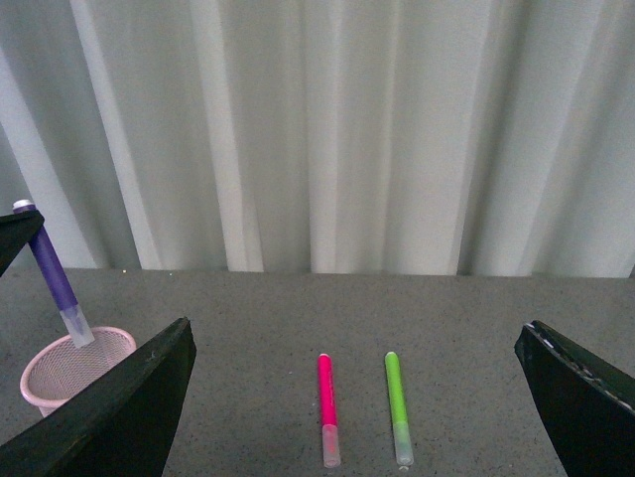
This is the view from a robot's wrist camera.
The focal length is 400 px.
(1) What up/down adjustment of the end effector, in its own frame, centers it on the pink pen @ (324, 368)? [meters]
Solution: The up/down move of the end effector in its own frame that lines it up with the pink pen @ (324, 368) is 0.286 m down.
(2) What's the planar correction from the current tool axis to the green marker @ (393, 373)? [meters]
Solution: Move the gripper 0.078 m to the right and 0.285 m down.
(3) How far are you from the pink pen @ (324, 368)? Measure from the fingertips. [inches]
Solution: The pink pen @ (324, 368) is 15.0 in away.
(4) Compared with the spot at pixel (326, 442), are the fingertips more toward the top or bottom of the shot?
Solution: The fingertips are closer to the top edge than the spot at pixel (326, 442).
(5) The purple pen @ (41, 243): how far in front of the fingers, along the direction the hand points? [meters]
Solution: I'd say 0.199 m.
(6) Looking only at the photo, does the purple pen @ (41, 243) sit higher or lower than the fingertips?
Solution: The purple pen @ (41, 243) is higher in the photo.
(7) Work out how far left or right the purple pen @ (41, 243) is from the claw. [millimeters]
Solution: Just about 234 mm to the left.
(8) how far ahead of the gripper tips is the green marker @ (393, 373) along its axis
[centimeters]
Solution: Roughly 24.1 cm ahead of the tips.
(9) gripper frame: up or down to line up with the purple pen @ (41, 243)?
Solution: To aim directly at the purple pen @ (41, 243), the end effector must shift, in its own frame, down.
